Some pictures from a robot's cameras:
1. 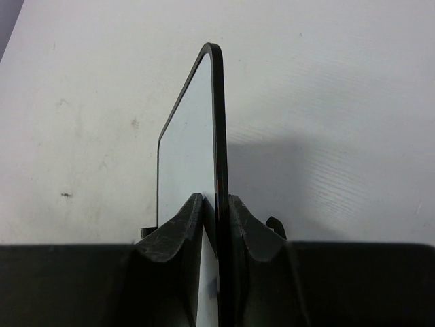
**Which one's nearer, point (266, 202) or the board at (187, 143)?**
the board at (187, 143)

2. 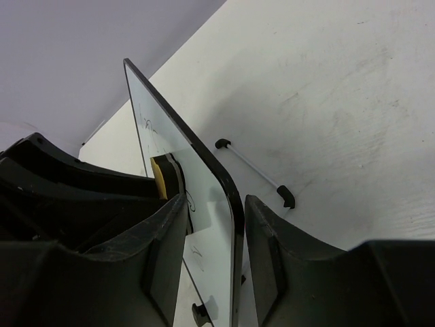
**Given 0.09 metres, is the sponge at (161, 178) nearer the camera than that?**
no

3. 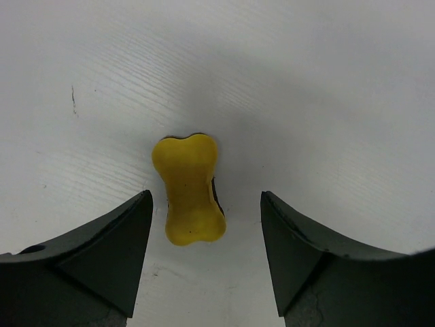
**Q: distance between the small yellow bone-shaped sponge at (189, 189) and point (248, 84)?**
0.079 metres

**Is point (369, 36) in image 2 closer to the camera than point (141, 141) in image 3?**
no

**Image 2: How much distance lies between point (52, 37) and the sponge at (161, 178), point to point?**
0.575 metres

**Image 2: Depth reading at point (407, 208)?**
0.200 metres

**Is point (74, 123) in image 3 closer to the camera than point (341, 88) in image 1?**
yes

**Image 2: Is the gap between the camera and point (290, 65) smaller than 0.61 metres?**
yes

